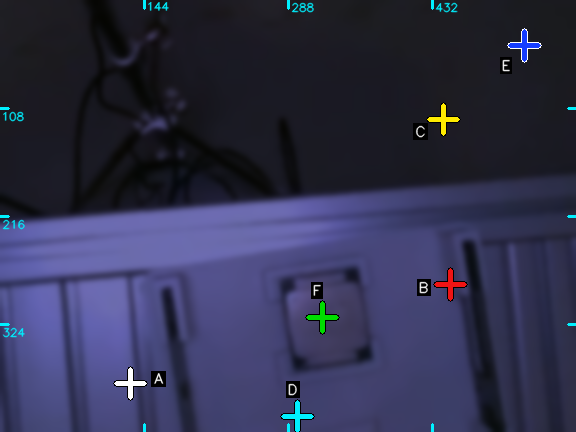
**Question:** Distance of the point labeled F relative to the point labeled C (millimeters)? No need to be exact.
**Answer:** Around 1004 mm

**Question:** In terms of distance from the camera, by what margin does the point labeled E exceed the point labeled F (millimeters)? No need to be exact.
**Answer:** Around 970 mm

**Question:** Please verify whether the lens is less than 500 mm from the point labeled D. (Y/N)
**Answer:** Y

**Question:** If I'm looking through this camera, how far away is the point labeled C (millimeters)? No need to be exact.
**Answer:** Around 1293 mm

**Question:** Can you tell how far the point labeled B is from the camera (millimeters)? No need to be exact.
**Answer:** Around 378 mm

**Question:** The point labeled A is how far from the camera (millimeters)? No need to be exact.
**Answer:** Around 369 mm

